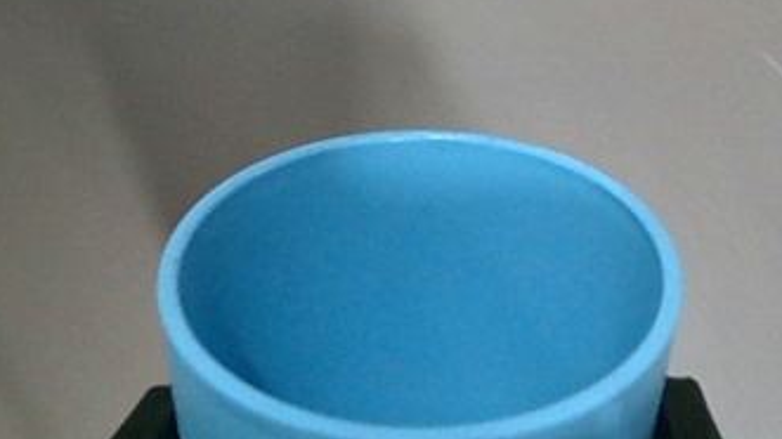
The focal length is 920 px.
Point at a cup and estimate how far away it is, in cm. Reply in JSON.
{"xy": [419, 322], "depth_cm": 17.6}
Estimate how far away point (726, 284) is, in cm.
29.0
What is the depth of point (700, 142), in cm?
28.9
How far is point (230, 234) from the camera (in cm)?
15.1
